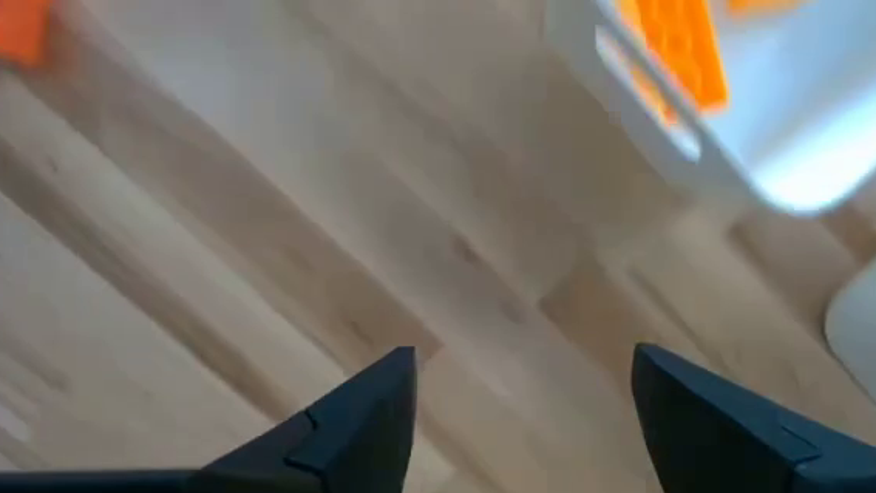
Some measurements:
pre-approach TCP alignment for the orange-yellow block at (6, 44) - 21.6 centimetres left / 7.5 centimetres up
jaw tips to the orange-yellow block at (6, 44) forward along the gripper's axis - 14.0 centimetres
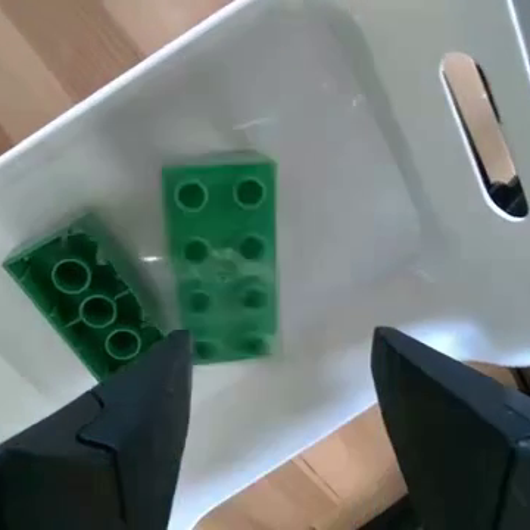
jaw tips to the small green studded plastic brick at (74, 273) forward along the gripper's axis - 6.4 centimetres
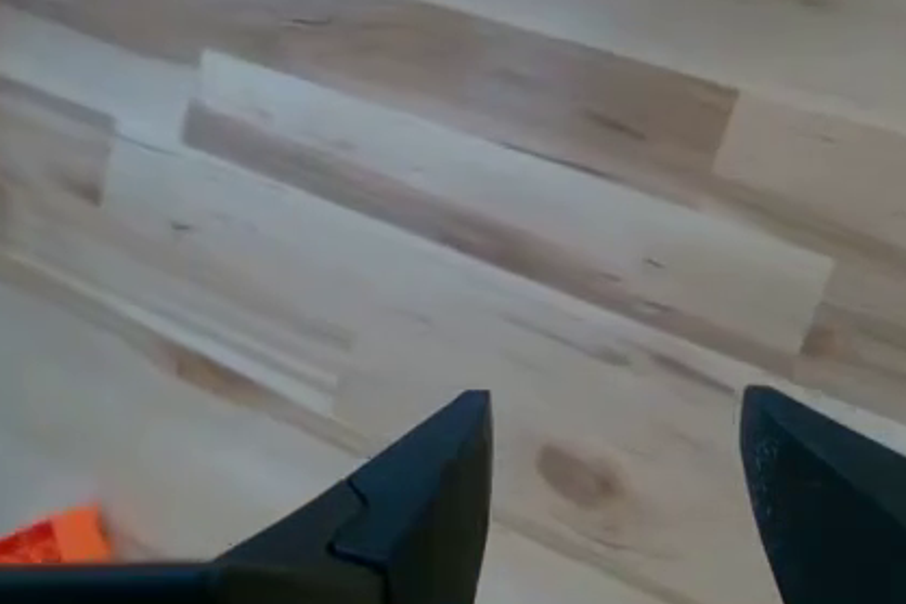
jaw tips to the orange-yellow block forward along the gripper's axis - 17.3 centimetres
